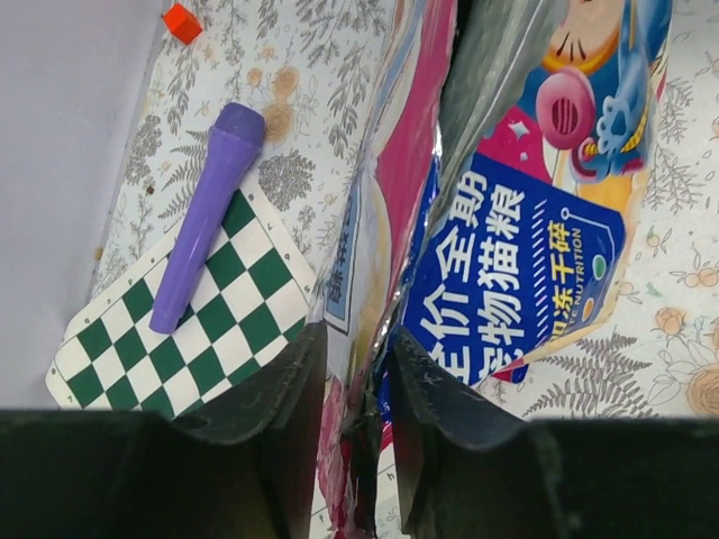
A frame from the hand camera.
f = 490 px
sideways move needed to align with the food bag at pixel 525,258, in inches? 2.7 inches right.
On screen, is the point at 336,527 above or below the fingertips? Below.
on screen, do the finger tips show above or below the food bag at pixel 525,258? Below.
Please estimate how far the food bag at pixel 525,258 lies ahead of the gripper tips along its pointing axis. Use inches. About 1.9 inches.
